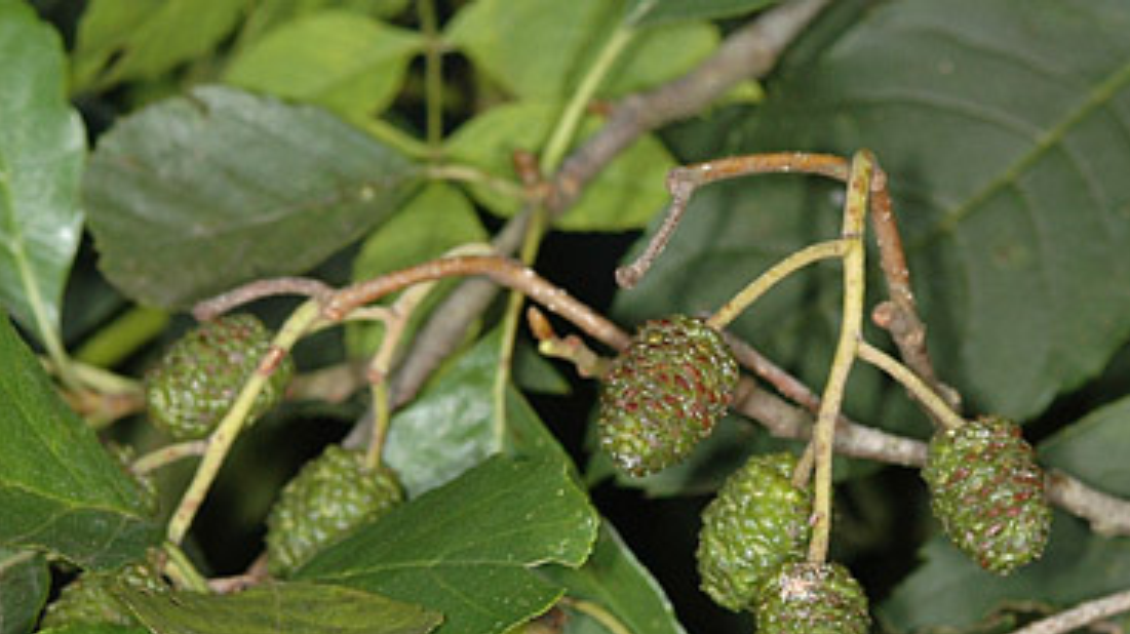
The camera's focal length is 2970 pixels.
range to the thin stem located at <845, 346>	10.7 inches
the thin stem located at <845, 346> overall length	1.5 inches
